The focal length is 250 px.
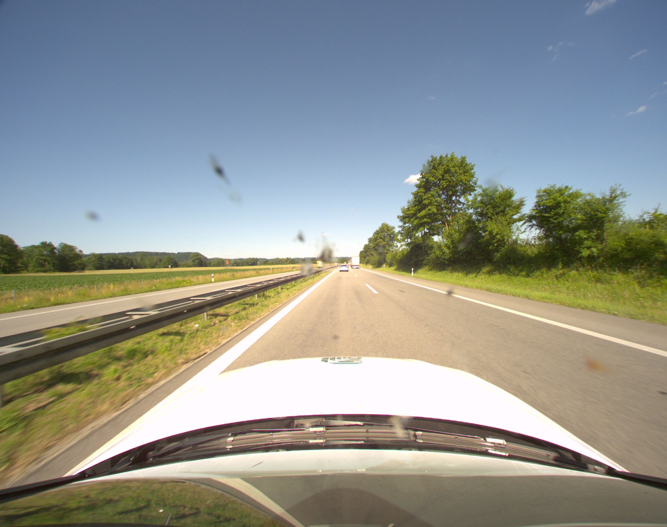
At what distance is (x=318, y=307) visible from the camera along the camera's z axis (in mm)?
8748

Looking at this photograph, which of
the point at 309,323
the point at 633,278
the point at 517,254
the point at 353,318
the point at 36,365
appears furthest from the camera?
the point at 517,254

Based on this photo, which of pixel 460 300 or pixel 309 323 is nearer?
pixel 309 323

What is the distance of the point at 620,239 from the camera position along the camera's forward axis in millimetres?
11465

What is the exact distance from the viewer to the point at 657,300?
8786 mm

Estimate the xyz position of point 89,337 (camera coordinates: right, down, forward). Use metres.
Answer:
(-3.23, 0.97, 3.24)

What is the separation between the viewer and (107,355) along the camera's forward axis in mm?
4037

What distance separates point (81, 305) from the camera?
1297cm

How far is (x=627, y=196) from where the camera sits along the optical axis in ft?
37.0

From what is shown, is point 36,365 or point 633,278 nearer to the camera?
point 36,365

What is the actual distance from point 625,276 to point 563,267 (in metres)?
3.63

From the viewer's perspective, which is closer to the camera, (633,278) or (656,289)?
(656,289)

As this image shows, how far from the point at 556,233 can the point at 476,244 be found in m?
7.97

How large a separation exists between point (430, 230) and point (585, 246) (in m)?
18.9

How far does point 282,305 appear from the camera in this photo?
9.24 m

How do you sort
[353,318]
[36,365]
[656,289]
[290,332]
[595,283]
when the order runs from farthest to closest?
[595,283], [656,289], [353,318], [290,332], [36,365]

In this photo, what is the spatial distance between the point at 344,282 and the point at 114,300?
14.6 m

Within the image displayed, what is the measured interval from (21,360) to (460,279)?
800 inches

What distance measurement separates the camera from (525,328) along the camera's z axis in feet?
18.7

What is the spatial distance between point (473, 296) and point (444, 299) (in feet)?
6.03

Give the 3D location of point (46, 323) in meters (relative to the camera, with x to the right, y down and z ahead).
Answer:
(-9.32, 1.92, 7.96)

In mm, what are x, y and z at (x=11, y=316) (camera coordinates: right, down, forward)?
(-13293, 2167, 10148)

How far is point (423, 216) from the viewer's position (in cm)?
2947
